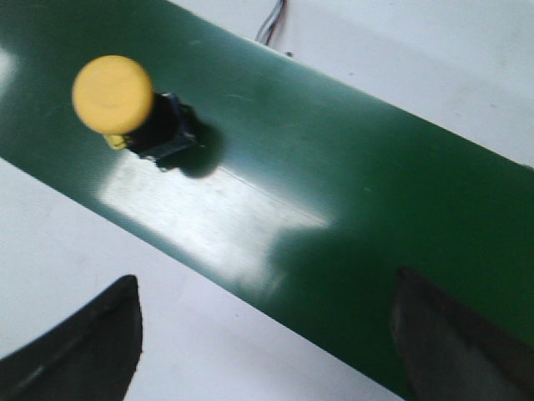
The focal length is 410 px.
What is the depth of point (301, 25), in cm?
33.7
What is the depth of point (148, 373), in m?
0.317
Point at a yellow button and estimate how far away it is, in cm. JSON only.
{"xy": [112, 88], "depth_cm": 15.2}
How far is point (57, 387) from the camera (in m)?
0.070
